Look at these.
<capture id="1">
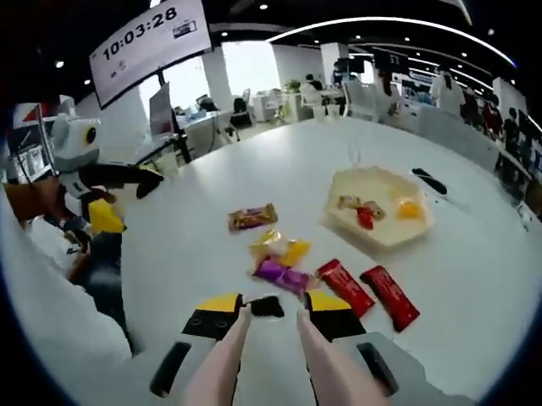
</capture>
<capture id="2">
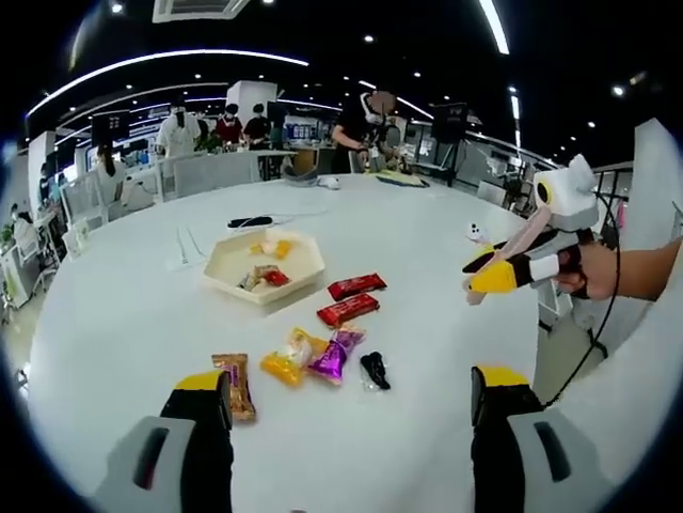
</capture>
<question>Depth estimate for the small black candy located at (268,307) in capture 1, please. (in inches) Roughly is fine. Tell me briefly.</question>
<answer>7 in, roughly.</answer>
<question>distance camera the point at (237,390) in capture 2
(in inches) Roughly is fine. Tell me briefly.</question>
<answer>7 in or so.</answer>
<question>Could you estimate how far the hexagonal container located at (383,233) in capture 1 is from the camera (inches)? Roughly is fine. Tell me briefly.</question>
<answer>It's roughly 10 in from the lens.</answer>
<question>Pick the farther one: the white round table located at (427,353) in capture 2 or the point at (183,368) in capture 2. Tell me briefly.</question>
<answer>The white round table located at (427,353) in capture 2 is more distant.</answer>
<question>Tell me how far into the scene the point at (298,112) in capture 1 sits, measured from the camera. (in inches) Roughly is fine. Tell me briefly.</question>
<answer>Its depth is about 137 in.</answer>
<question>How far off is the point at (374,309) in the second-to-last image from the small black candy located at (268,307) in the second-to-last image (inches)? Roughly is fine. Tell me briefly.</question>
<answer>Straight line: 5 in.</answer>
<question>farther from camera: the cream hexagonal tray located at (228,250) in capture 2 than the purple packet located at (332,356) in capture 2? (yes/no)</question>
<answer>yes</answer>
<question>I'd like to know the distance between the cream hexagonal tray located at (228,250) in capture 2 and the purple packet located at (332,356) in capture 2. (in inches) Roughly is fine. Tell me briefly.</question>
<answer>That's roughly 12 in.</answer>
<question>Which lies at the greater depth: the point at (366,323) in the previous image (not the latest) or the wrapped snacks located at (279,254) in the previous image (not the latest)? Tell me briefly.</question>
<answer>The wrapped snacks located at (279,254) in the previous image (not the latest) is further.</answer>
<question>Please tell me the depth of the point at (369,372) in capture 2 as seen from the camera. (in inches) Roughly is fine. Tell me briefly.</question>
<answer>Close to 9 in.</answer>
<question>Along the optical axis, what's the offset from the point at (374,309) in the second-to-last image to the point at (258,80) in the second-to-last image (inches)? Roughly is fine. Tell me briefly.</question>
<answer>164 in, approximately.</answer>
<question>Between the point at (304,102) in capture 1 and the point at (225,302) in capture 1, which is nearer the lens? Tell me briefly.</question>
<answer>The point at (225,302) in capture 1 is in front.</answer>
